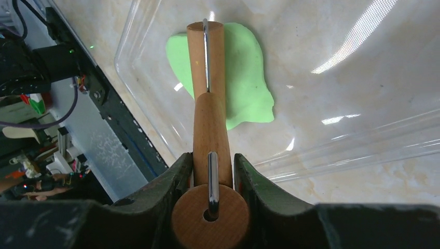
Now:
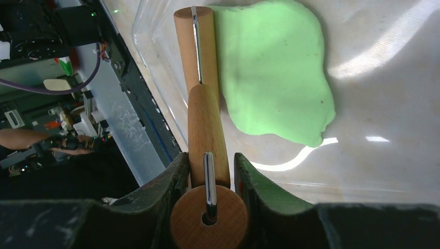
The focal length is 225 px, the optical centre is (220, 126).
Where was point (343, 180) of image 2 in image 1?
[298, 148]
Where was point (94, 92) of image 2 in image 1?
[69, 127]
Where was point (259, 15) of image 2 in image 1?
hidden
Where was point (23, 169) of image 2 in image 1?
out of view
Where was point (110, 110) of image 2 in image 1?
[89, 142]
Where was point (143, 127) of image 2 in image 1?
[127, 150]
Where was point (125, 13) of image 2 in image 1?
[103, 47]
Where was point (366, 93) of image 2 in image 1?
[297, 79]
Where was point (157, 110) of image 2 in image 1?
[140, 130]
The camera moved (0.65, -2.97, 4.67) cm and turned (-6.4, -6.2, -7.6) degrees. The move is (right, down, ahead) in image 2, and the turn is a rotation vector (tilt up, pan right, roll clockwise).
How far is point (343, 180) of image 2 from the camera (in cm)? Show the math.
In image 1: (298, 148)
Lens distortion: small
Without the rotation = (298, 148) rotated by (6.4, 6.2, 7.6) degrees = (324, 135)
Disparity in y = 135 − 180 = -45 px
Pixels from centre = 135 − 126 = 9 px
Depth = (focal length × move down − pixels from centre × move ahead) ÷ disparity = (225 × (-2.97) − 9 × 4.67) ÷ (-45) = (-668.25 − 42.03) ÷ (-45) = -710.28 ÷ (-45) = 15.8 cm
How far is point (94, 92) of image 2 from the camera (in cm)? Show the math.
In image 1: (69, 127)
Lens distortion: small
Without the rotation = (69, 127) rotated by (6.4, 6.2, 7.6) degrees = (103, 85)
Disparity in x = 103 − 94 = 9 px, too small to triangulate
Depth ≈ 75.6 cm
